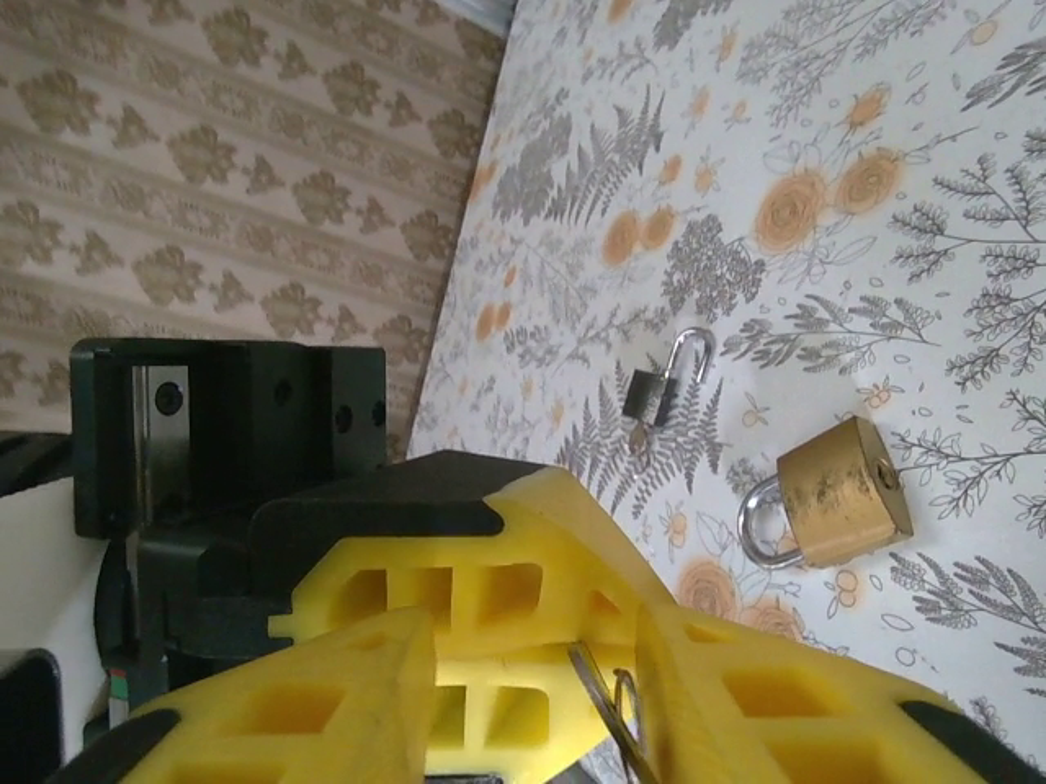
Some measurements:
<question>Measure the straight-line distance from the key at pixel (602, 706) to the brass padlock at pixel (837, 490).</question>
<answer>Roughly 17.3 cm in a straight line.</answer>
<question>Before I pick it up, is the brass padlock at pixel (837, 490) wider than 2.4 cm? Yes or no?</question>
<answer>yes</answer>
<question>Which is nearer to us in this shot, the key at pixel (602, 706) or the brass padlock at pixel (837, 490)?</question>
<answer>Closer: the key</answer>
